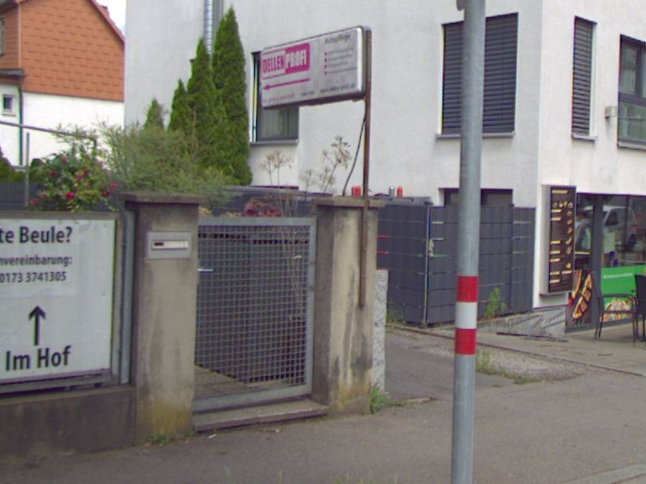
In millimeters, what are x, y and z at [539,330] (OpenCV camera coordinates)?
(3029, 1187, 12470)

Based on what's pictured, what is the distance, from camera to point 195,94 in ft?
52.3

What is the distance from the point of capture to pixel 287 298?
6.41 m

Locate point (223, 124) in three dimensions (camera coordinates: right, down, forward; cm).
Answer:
(-175, -202, 1610)

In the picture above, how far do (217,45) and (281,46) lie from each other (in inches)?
373

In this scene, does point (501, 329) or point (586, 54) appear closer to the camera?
point (501, 329)

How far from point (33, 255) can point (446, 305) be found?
6.81 m

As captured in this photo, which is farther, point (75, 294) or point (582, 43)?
point (582, 43)

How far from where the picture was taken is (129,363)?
18.4 feet

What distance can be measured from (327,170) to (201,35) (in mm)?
3285

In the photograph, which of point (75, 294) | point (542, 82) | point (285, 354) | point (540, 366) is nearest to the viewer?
point (75, 294)

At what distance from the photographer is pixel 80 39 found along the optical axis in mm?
30646

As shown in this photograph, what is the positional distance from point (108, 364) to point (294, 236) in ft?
6.77

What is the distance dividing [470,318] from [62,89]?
73.1ft

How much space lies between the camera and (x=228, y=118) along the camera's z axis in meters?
16.2

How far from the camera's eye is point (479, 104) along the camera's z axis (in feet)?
43.9

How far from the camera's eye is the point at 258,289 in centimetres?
704

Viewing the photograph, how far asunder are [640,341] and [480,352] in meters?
4.15

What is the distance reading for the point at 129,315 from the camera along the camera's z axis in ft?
18.3

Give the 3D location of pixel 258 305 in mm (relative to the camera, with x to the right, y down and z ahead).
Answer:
(-494, 473, 7016)

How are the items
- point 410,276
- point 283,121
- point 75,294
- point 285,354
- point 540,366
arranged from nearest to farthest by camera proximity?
point 75,294 < point 285,354 < point 540,366 < point 410,276 < point 283,121

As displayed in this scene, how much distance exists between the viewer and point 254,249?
20.5ft

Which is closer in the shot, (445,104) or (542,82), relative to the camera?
(542,82)
